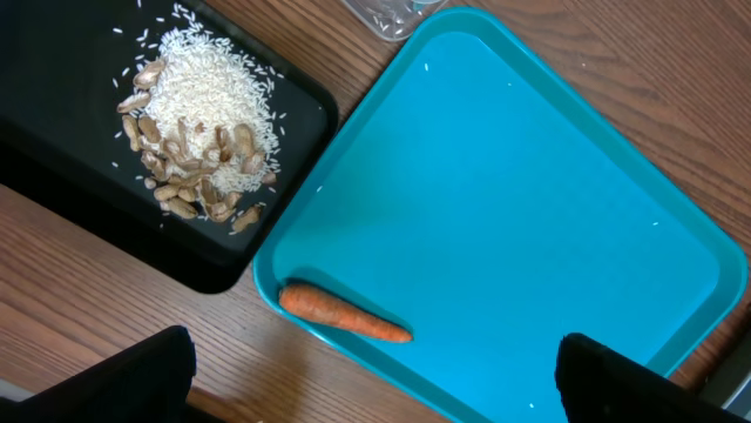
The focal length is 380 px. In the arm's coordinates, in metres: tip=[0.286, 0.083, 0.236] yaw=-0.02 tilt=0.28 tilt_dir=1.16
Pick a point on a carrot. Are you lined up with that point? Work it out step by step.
Carrot: pixel (306, 301)
Going straight down, the gripper lands at: (345, 196)
Offset right in the picture ≈ -0.033 m
Offset up in the picture ≈ -0.084 m
Picture right, in the arm's axes = (cos(yaw), sin(yaw)) = (cos(-0.02), sin(-0.02)) = (1.000, -0.020)
Picture up, in the arm's axes = (-sin(yaw), cos(yaw)) = (0.020, 1.000)
Move = offset right × picture right + offset up × picture up = -0.033 × (1.000, -0.020) + (-0.084) × (0.020, 1.000) = (-0.035, -0.083) m
New position = tip + move = (0.286, 0.083) + (-0.035, -0.083) = (0.251, 0.000) m
Length of the move = √((-0.035)² + (-0.083)²) = 0.090 m
Lined up (within 0.02 m)? 0.090 ≥ 0.02, so no
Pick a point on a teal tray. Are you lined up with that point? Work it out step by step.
Teal tray: pixel (484, 217)
Going straight down, the gripper lands at: (345, 196)
Offset right in the picture ≈ 0.124 m
Offset up in the picture ≈ -0.021 m
Picture right, in the arm's axes = (cos(yaw), sin(yaw)) = (cos(-0.02), sin(-0.02)) = (1.000, -0.020)
Picture up, in the arm's axes = (-sin(yaw), cos(yaw)) = (0.020, 1.000)
Move = offset right × picture right + offset up × picture up = 0.124 × (1.000, -0.020) + (-0.021) × (0.020, 1.000) = (0.124, -0.023) m
New position = tip + move = (0.286, 0.083) + (0.124, -0.023) = (0.410, 0.060) m
Length of the move = √(0.124² + (-0.023)²) = 0.126 m
Lined up (within 0.02 m)? 0.126 ≥ 0.02, so no
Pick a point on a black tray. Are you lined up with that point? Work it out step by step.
Black tray: pixel (63, 52)
Going straight down, the gripper lands at: (345, 196)
Offset right in the picture ≈ -0.209 m
Offset up in the picture ≈ 0.111 m
Picture right, in the arm's axes = (cos(yaw), sin(yaw)) = (cos(-0.02), sin(-0.02)) = (1.000, -0.020)
Picture up, in the arm's axes = (-sin(yaw), cos(yaw)) = (0.020, 1.000)
Move = offset right × picture right + offset up × picture up = -0.209 × (1.000, -0.020) + 0.111 × (0.020, 1.000) = (-0.207, 0.115) m
New position = tip + move = (0.286, 0.083) + (-0.207, 0.115) = (0.079, 0.198) m
Length of the move = √((-0.207)² + 0.115²) = 0.237 m
Lined up (within 0.02 m)? 0.237 ≥ 0.02, so no
